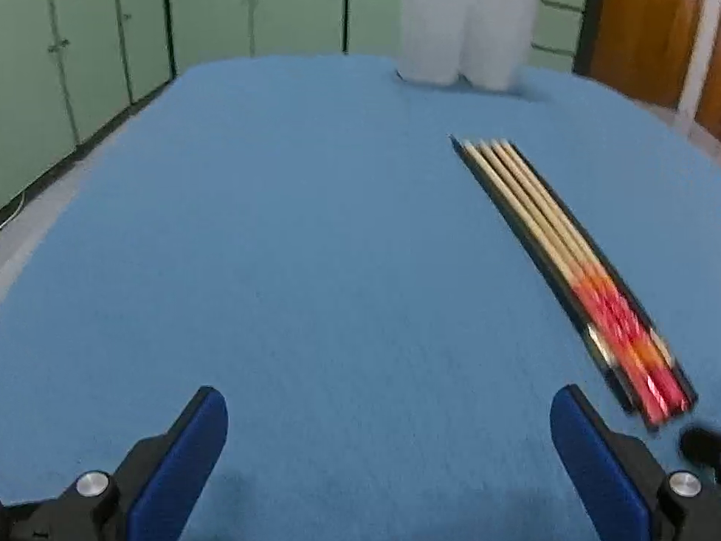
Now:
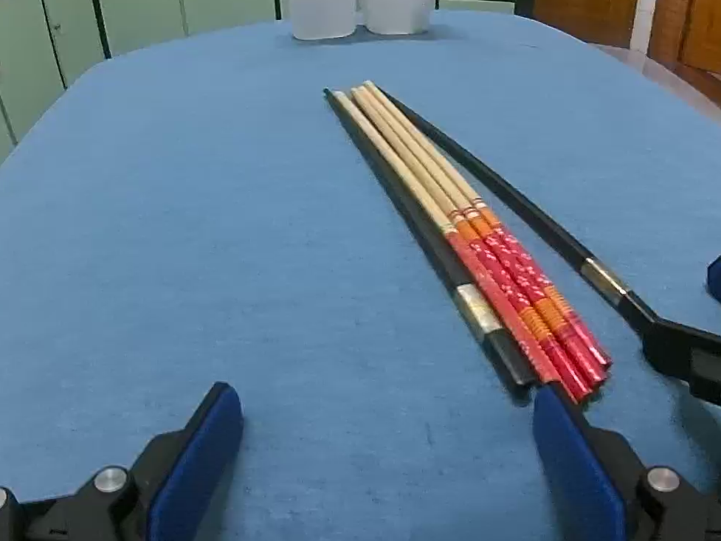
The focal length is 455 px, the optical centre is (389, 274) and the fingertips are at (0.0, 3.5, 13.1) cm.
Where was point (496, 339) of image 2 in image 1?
[616, 372]
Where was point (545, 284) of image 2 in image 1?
[642, 335]
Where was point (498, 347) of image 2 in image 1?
[619, 379]
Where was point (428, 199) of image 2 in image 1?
[556, 254]
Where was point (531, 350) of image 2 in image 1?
[636, 383]
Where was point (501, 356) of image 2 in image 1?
[621, 386]
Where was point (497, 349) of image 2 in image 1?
[619, 380]
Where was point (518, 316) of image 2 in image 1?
[626, 356]
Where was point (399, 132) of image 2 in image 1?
[529, 190]
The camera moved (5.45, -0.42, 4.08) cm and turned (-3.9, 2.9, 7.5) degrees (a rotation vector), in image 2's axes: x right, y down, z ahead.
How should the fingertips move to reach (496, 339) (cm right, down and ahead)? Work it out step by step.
Same point in image 1: (616, 372)
Lens distortion: too large to triangulate
Depth ≈ 13.3 cm
Right of the camera = (x − centre x) × depth ÷ focal length = (496 − 389) × 13.3 ÷ 455 = 3.1 cm
Down from the camera = (y − centre y) × depth ÷ focal length = (339 − 274) × 13.3 ÷ 455 = 1.9 cm
From the fingertips = (right, down, depth) − fingertips = (3.1, 1.9, 13.3) − (0.0, 3.5, 13.1) = (3.1, -1.6, 0.2) cm
Would the fingertips close on that exact spot? maybe
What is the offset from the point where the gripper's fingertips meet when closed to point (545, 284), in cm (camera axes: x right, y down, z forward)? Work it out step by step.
Same point in image 1: (642, 335)
Lens distortion: too large to triangulate
Depth ≈ 15.0 cm
Right of the camera ≈ 5.4 cm
Down from the camera ≈ 0.3 cm
From the fingertips = (right, down, depth) − fingertips = (5.4, 0.3, 15.0) − (0.0, 3.5, 13.1) = (5.4, -3.2, 1.9) cm
Would the fingertips close on that exact spot? no
